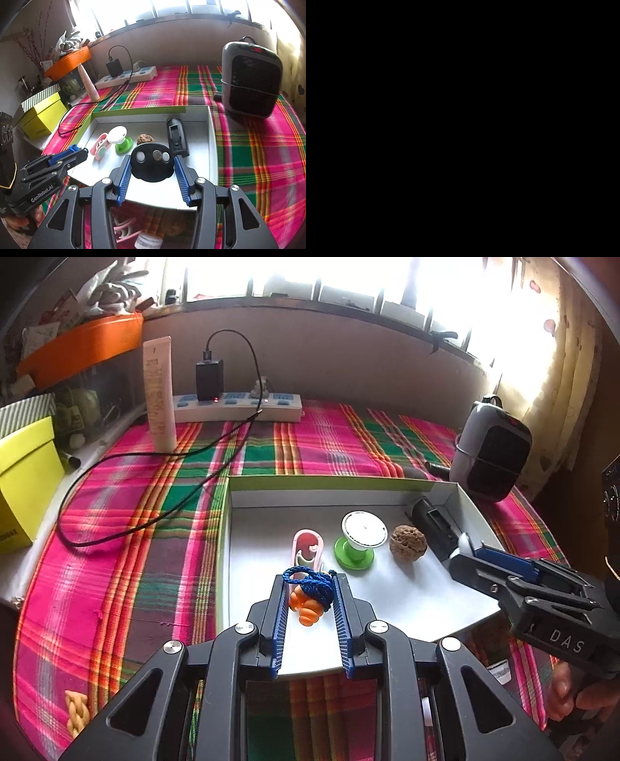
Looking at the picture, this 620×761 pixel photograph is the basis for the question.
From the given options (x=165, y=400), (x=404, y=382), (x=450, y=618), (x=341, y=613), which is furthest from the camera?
(x=404, y=382)

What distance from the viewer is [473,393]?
498 millimetres

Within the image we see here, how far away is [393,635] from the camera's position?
0.07 meters

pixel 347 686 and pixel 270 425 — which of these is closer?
pixel 347 686

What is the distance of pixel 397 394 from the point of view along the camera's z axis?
49.4 centimetres

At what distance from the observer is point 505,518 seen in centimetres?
27.1

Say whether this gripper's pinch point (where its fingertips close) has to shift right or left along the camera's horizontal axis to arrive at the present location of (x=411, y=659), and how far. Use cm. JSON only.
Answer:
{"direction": "right", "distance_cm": 3.1}

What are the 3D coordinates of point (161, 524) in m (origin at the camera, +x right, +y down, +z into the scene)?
(-0.132, 0.003, 0.183)

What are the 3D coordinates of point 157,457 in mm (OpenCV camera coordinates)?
(-190, -80, 249)

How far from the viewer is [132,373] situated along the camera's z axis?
1.068ft

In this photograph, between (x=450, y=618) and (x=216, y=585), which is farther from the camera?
(x=450, y=618)

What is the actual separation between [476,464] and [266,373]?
16.82 inches

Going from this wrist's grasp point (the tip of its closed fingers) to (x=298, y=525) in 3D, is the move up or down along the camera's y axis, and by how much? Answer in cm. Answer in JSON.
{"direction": "up", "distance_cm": 3.1}

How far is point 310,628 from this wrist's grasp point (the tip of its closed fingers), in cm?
3.7

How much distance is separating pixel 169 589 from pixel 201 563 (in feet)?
0.10

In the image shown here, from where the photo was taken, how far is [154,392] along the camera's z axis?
202 mm

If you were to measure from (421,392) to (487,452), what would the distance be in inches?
14.22

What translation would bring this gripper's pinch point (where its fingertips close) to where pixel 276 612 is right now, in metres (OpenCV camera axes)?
(-0.013, 0.000, -0.044)

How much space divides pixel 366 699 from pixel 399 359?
23.80 inches

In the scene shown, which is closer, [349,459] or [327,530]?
[327,530]

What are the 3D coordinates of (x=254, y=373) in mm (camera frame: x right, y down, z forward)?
(-116, -306, 422)

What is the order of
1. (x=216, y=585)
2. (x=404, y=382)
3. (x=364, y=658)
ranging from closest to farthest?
(x=364, y=658) → (x=216, y=585) → (x=404, y=382)

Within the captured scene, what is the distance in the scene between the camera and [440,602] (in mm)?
167

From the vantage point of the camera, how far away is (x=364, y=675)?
6.4cm

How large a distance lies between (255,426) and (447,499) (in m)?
0.28

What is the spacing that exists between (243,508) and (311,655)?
0.436 feet

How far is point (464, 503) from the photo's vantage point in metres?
0.22
